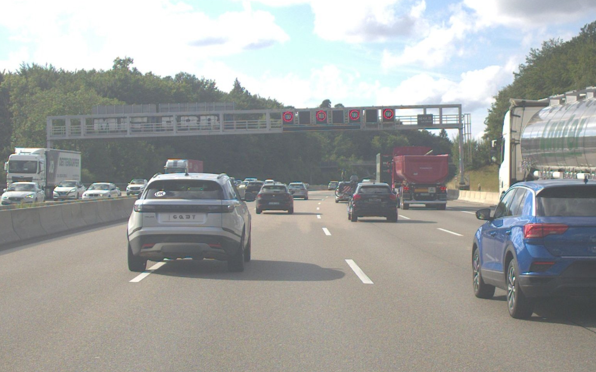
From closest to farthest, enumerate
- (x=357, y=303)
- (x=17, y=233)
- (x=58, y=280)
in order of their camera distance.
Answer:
(x=357, y=303) < (x=58, y=280) < (x=17, y=233)

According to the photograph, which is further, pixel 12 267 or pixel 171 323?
pixel 12 267

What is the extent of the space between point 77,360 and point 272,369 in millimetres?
1678

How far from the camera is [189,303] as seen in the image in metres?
16.2

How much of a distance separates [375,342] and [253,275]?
342 inches

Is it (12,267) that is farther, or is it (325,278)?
(12,267)

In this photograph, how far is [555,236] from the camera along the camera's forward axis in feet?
42.1

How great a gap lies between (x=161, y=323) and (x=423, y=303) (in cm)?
391

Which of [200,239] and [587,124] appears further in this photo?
[587,124]

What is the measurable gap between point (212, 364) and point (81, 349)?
1.63 meters

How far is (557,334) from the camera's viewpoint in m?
13.3

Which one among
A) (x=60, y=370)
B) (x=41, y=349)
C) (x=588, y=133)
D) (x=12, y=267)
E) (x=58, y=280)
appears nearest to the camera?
(x=60, y=370)

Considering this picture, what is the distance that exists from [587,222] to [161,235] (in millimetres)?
8438

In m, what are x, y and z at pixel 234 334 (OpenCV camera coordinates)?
(-0.62, 1.45, 13.08)

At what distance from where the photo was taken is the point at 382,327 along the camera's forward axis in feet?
45.3

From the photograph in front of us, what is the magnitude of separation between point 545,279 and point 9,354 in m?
5.48

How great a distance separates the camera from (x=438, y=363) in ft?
36.7

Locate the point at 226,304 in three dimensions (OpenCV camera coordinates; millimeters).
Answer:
(-874, 1437, 16211)

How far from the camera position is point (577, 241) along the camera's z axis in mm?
12971

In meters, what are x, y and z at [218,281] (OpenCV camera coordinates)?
(-1.18, 1.41, 19.85)

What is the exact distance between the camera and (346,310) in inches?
612

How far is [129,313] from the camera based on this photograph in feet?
49.3

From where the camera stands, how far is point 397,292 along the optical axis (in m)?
18.0
